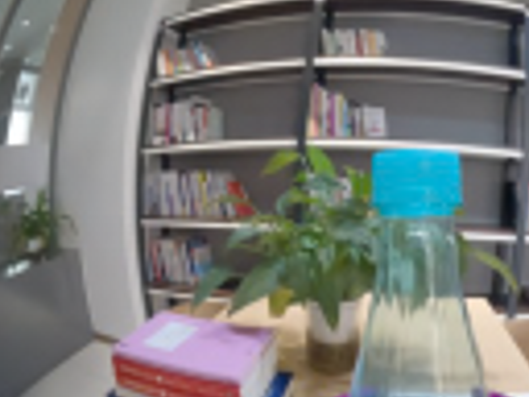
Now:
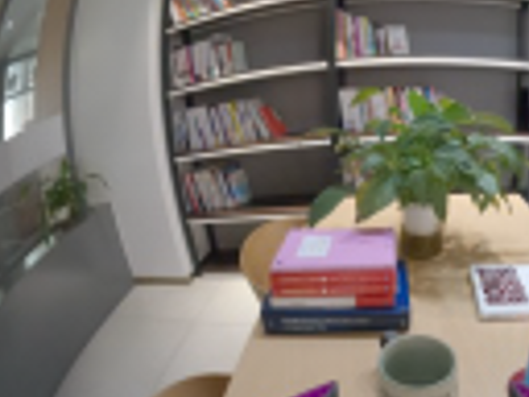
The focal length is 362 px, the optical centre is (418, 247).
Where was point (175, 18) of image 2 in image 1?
[161, 71]
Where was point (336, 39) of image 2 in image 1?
[309, 115]
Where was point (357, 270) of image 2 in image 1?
[193, 378]
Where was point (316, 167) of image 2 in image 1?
hidden
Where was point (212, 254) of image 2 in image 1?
hidden
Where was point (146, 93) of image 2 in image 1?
[122, 144]
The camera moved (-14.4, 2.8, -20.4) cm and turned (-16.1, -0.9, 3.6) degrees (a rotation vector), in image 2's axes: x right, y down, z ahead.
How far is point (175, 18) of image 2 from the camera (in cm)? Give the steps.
In image 1: (161, 71)
Lens distortion: too large to triangulate
Depth ≈ 143.4 cm
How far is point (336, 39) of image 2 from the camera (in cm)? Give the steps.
In image 1: (309, 115)
Lens distortion: too large to triangulate
Depth ≈ 164.0 cm
